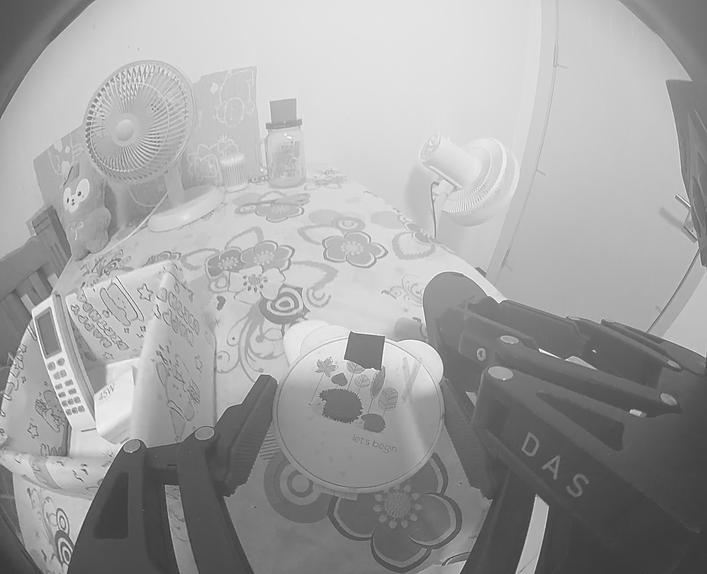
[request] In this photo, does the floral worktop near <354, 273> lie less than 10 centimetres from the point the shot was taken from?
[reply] no
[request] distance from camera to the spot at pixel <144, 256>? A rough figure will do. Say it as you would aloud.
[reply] thirty-four centimetres
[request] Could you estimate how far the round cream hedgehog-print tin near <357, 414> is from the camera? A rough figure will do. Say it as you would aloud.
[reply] eleven centimetres
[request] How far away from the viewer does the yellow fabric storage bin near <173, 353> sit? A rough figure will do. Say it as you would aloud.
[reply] thirteen centimetres
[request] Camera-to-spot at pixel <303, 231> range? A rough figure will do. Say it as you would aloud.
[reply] thirty-seven centimetres
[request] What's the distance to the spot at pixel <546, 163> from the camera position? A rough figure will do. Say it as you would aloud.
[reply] seventy-nine centimetres
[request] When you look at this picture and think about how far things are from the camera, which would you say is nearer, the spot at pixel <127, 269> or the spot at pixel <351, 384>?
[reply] the spot at pixel <351, 384>
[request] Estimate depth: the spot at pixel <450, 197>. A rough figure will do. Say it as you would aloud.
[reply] seventy centimetres
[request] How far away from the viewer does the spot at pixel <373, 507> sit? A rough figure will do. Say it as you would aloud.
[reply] fourteen centimetres
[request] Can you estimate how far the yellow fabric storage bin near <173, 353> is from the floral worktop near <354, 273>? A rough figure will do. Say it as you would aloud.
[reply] twenty-two centimetres
